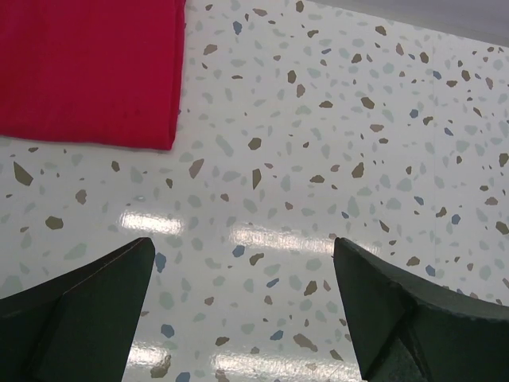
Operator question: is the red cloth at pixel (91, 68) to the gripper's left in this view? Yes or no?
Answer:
Yes.
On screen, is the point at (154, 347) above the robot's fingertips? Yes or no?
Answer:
No.
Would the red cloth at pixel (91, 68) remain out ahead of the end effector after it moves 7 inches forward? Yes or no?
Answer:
Yes.
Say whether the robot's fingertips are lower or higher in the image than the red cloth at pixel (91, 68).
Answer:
Lower.
